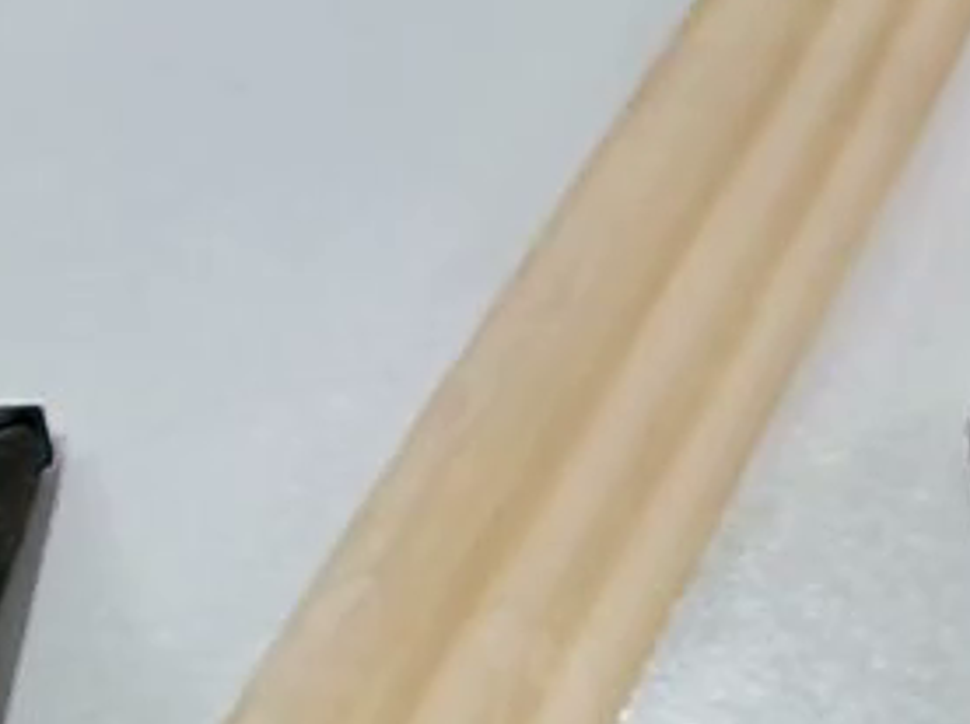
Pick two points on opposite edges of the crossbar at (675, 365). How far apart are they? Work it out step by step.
True size ≈ 2.7 cm
Opposite edges: (508, 280), (773, 415)
Size in pixels = √((773 - 508)² + (415 - 280)²) = 297 px
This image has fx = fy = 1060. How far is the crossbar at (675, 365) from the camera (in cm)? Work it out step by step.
Distance = focal length × true size / size in pixels = 1060 × 2.7 / 297 = 9.6 cm
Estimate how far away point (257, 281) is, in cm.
11.2
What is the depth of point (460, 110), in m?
0.12
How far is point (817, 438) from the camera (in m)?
0.10
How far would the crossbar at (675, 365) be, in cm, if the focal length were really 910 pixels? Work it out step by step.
Distance = focal length × true size / size in pixels = 910 × 2.7 / 297 = 8.3 cm
